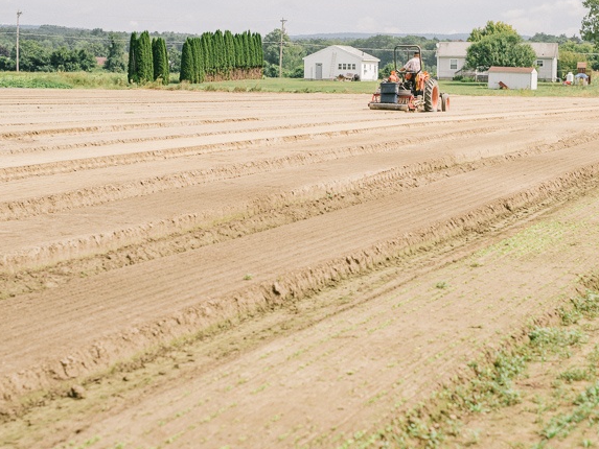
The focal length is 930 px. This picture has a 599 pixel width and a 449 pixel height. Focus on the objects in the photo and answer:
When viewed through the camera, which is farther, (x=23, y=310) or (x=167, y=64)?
(x=167, y=64)

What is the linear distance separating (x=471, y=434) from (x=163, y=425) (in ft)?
5.81

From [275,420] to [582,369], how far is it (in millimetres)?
2352

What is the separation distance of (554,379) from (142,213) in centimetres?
690

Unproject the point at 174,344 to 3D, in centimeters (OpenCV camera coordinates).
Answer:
(-95, 91, 729)

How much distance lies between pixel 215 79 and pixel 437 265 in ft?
197

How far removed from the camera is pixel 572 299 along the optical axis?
26.9 ft

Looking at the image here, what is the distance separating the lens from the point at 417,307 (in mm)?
7880

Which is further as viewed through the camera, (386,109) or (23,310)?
(386,109)

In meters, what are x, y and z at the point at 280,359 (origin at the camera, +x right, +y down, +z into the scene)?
(-0.13, 0.94, 6.57)

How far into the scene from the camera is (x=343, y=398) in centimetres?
578

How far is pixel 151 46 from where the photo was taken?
59976 mm

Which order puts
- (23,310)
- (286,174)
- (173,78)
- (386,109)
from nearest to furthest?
(23,310) < (286,174) < (386,109) < (173,78)

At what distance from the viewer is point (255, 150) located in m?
19.4

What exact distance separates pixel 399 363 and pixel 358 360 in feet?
0.96

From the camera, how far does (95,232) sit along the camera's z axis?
1070cm

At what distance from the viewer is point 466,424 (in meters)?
5.58

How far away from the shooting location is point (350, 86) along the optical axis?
62854 mm

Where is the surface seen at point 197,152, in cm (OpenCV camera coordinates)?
(-204, -144, 1882)

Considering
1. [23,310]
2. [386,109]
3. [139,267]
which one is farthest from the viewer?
[386,109]

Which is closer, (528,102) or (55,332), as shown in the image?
(55,332)

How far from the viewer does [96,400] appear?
6149 millimetres

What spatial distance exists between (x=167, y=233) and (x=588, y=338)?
570cm
